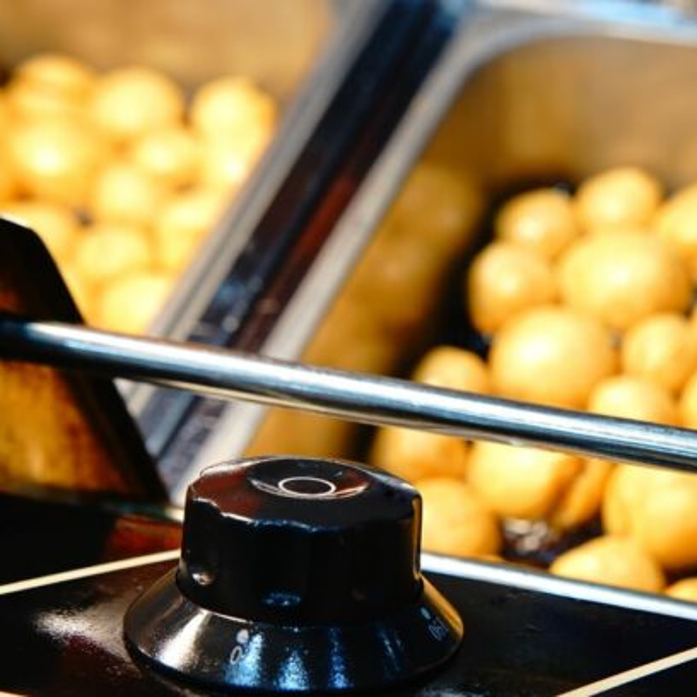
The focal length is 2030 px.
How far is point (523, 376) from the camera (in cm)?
70.7
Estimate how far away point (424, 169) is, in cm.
75.6
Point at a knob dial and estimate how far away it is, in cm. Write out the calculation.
Position in the image: (296, 581)
Edge pixels: (128, 609), (422, 578)
Apparent size = √((422 − 128)² + (609 − 578)²) = 296 px
Physical size ≈ 5.5 cm
Distance = focal length × physical size / apparent size = 2030 × 5.5 / 296 = 37.7 cm
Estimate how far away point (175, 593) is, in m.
0.386
